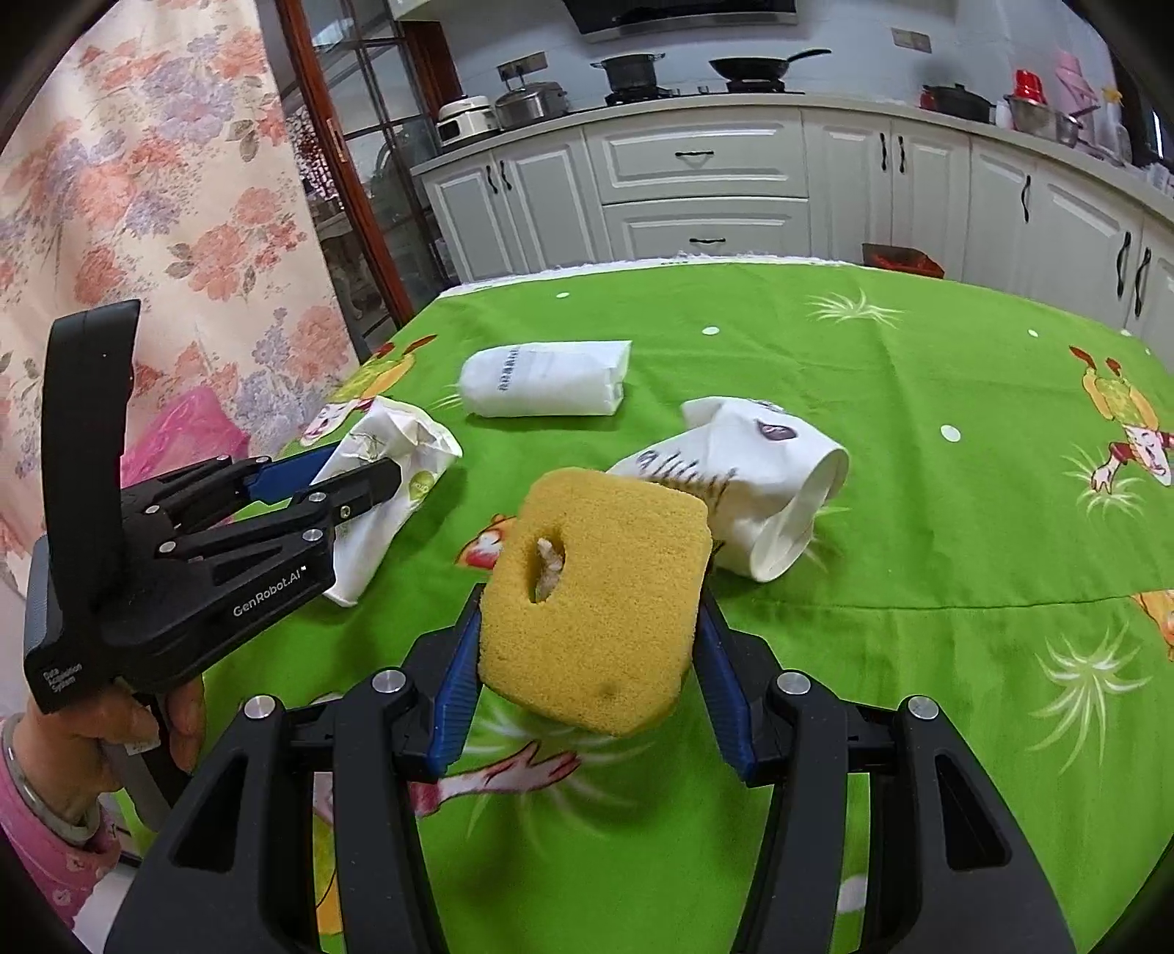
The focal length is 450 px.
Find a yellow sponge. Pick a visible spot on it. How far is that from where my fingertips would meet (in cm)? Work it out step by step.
Where the fingertips would meet: at (593, 609), depth ≈ 12.9 cm
Yellow sponge: at (596, 657), depth ≈ 9.5 cm
Forward = object depth - fingertip depth = 9.5 - 12.9 = -3.4 cm
Right of the fingertips ≈ 0.0 cm
Down from the fingertips ≈ 0.2 cm
Straight-line distance = sqrt(forward^2 + right^2 + down^2) = sqrt((-3.4)^2 + 0.0^2 + 0.2^2) = 3.4 cm
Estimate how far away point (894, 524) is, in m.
0.15
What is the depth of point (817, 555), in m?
0.15
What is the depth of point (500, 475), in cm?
21.8
